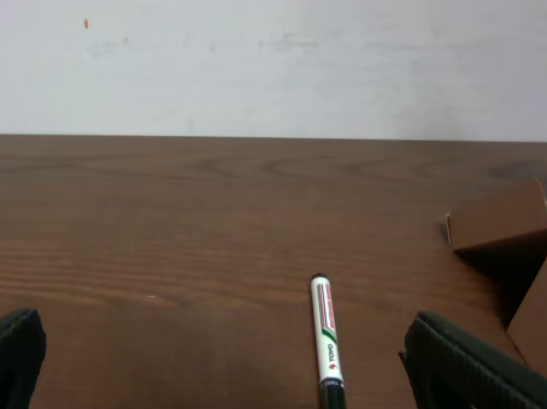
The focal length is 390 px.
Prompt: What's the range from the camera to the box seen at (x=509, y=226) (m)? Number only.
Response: 0.297

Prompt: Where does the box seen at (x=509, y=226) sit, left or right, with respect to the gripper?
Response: right

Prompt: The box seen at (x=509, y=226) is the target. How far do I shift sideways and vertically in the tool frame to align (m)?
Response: right 0.222, down 0.082

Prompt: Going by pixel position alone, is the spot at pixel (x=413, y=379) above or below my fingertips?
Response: below

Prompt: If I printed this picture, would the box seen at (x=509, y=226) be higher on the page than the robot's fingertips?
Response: yes

